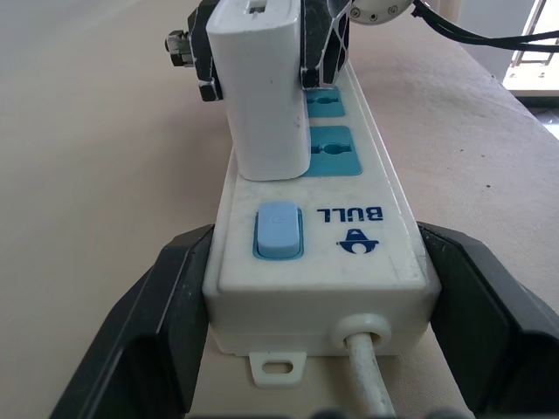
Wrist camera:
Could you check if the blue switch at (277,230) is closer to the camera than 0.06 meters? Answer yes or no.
no
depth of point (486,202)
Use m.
~0.150 meters
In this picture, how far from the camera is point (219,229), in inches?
~3.8 inches
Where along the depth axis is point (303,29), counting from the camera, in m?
~0.084 meters
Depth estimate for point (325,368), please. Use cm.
~9.8 centimeters
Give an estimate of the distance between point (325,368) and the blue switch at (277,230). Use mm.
~43 millimeters
